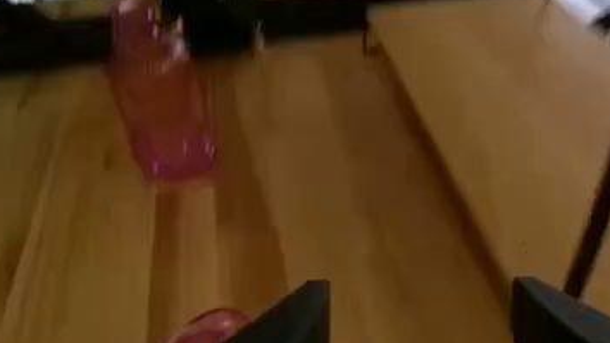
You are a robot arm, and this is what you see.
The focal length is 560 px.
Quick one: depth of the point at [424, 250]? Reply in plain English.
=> The point at [424, 250] sits about 371 millimeters away.
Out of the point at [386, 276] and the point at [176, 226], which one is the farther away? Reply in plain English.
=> It would be the point at [176, 226].
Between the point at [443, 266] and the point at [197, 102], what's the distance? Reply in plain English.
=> The distance is about 219 millimeters.
